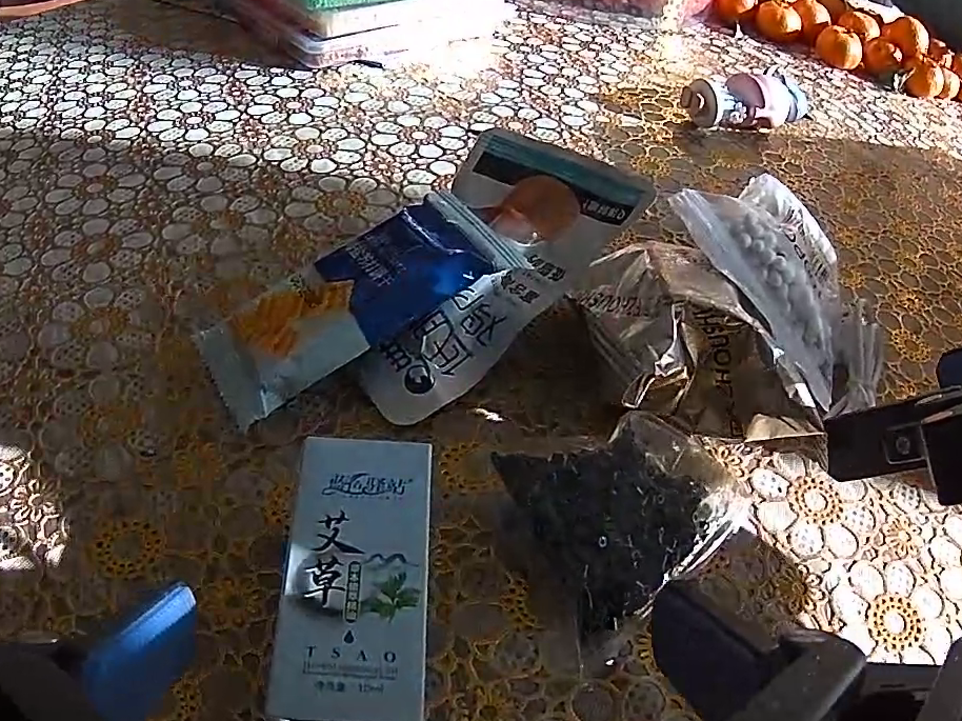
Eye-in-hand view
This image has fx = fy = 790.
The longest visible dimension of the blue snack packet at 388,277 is 9.6 centimetres.
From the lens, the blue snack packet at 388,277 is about 22.8 centimetres away.
